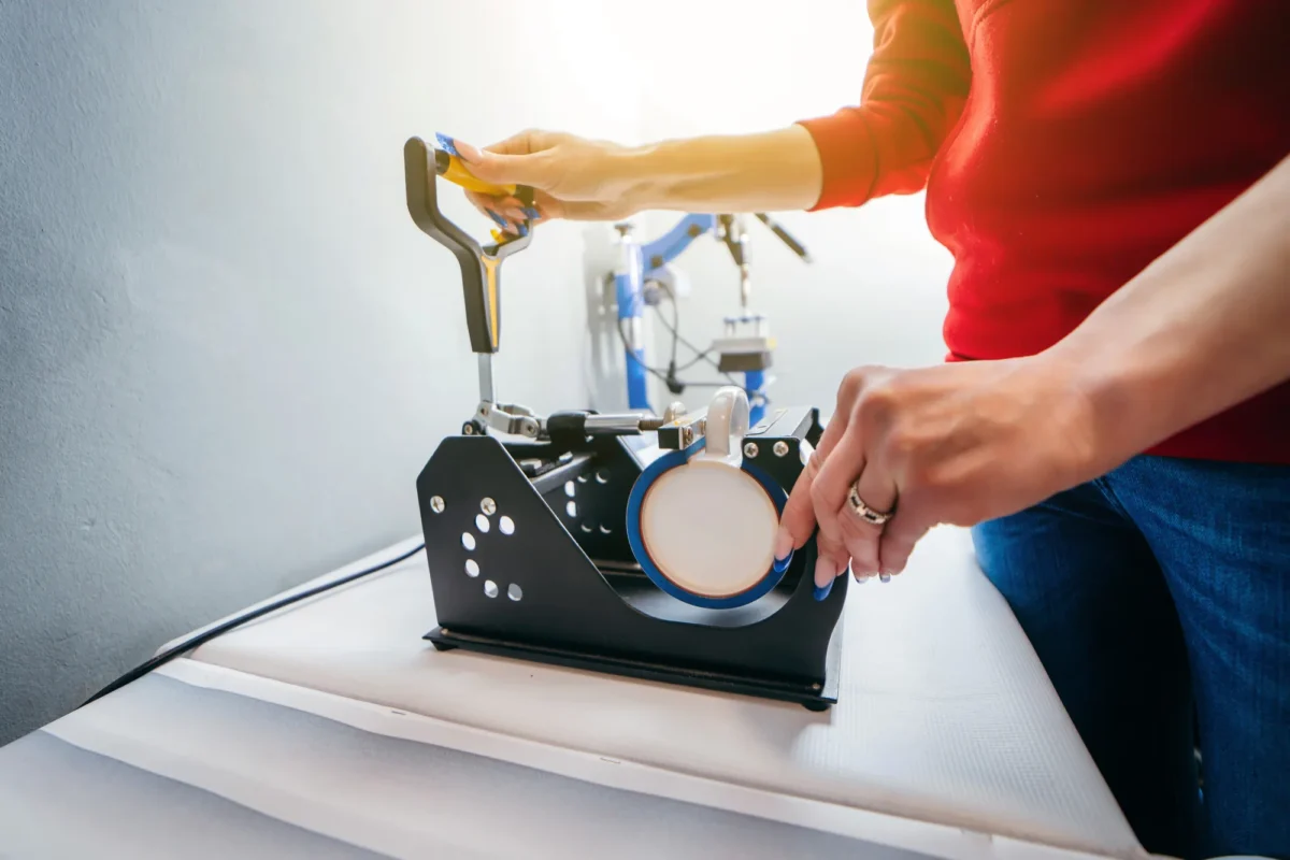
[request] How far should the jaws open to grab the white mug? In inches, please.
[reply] Probably around 3.0 inches.
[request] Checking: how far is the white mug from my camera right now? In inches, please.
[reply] I'd say 14.6 inches.
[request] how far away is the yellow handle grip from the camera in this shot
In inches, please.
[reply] Estimated at 18.1 inches.
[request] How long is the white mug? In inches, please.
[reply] About 4.3 inches, I think.
